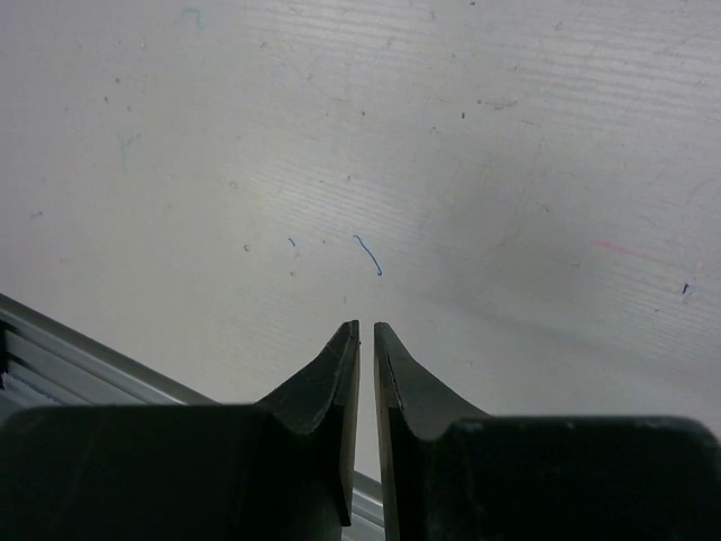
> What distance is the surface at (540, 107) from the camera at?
17.5 centimeters from the camera.
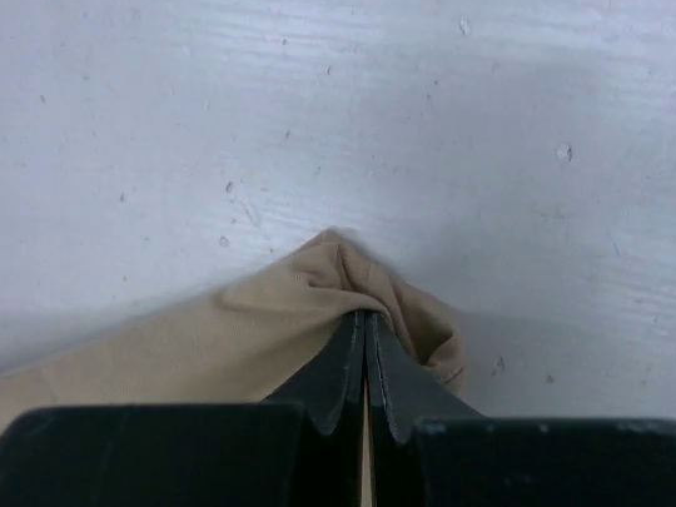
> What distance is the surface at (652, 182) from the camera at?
12.0 centimeters from the camera.
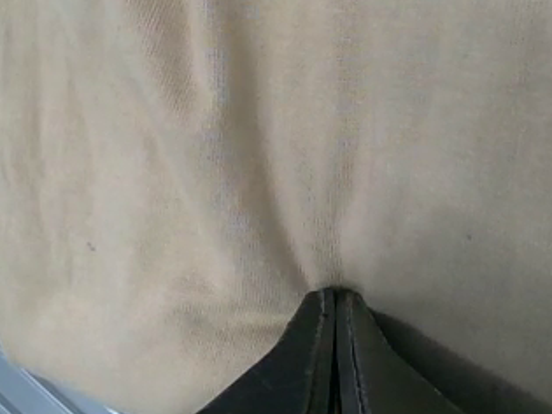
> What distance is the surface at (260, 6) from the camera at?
14.5 centimeters from the camera.
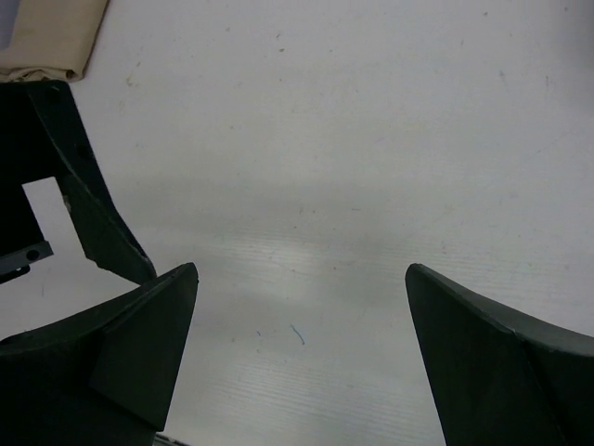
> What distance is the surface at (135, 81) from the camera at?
57.2 centimeters from the camera.
